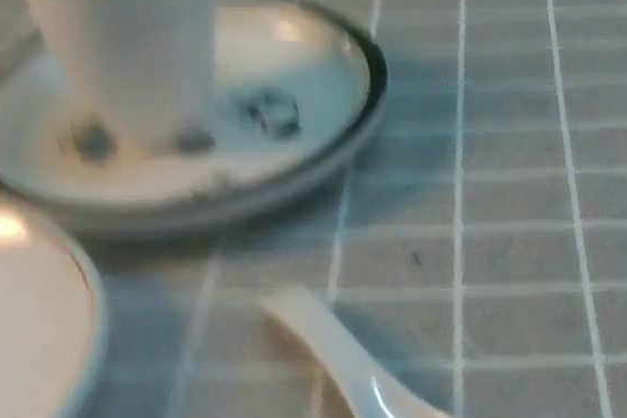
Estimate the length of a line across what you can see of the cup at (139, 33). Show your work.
Actual span ≈ 6.8 cm
Edge pixels: (40, 33), (214, 33)
Span in the image = 214 - 40 = 174 px
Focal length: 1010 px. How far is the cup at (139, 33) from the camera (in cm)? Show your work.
Depth = focal length · actual span / span in the image = 1010 · 6.8 / 174 = 39.5 cm
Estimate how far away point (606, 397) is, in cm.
33.3
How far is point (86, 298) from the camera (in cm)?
35.9
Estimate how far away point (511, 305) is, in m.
0.371
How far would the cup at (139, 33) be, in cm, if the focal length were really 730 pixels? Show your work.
Depth = focal length · actual span / span in the image = 730 · 6.8 / 174 = 28.5 cm
